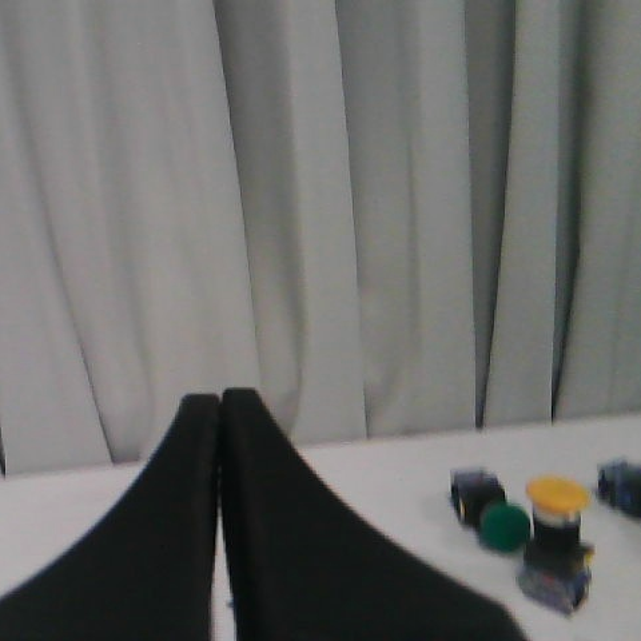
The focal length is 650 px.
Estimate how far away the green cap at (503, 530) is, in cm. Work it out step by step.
Actual size ≈ 3.7 cm
Edge pixels: (498, 552), (511, 503)
Size in pixels = √((511 - 498)² + (552 - 503)²) = 51 px
Distance from the camera = focal length · actual size / size in pixels = 650 · 3.7 / 51 = 47.2 cm
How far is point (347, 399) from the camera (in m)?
0.688
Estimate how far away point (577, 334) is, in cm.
67.7
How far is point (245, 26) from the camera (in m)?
0.592
